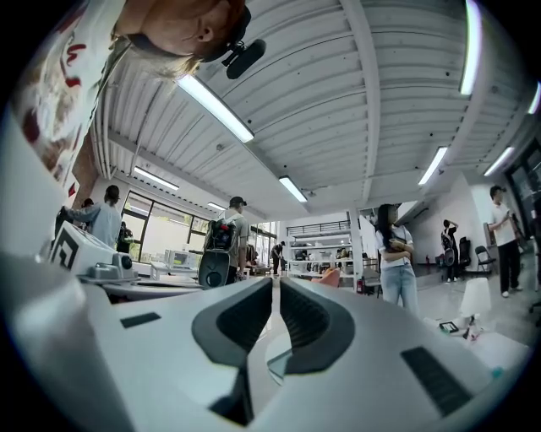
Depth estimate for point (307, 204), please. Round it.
Its depth is about 4.4m.
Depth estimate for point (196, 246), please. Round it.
Its depth is about 4.8m.
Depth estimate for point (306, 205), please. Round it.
Its depth is about 4.4m.
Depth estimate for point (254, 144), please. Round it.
Its depth is about 2.0m.
